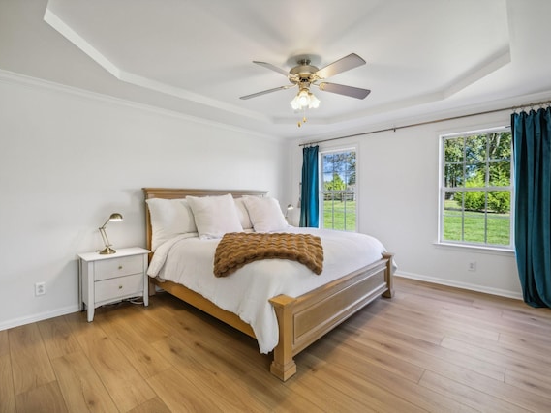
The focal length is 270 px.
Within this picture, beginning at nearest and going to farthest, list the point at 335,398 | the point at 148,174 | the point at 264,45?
1. the point at 335,398
2. the point at 264,45
3. the point at 148,174

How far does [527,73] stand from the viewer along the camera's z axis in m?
2.46

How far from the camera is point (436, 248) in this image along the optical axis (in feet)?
12.0

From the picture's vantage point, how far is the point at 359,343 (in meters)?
2.18

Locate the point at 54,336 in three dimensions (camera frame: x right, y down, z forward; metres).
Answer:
(-1.87, 1.10, 2.32)

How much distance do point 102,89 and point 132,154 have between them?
726 mm

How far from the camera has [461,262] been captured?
3.45 m

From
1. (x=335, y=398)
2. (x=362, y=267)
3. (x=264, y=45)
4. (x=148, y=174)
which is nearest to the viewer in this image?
(x=335, y=398)

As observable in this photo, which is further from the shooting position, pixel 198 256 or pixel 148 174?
pixel 148 174

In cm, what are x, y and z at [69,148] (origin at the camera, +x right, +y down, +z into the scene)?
(-209, -59, 278)

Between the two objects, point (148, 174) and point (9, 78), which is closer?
point (9, 78)

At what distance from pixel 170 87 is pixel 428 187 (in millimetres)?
3502

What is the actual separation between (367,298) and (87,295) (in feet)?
8.90

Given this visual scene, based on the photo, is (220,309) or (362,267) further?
(362,267)

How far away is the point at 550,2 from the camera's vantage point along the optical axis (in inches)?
62.6

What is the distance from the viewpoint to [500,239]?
130 inches

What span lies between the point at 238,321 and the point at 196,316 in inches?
33.7

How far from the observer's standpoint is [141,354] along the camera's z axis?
2049 millimetres

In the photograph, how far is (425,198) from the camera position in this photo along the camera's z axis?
3730 mm

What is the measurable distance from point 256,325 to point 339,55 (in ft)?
7.41

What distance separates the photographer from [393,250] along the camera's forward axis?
13.3 feet

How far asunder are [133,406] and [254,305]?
2.82 ft

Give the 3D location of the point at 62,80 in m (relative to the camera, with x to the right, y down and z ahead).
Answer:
(-2.03, -1.20, 2.61)
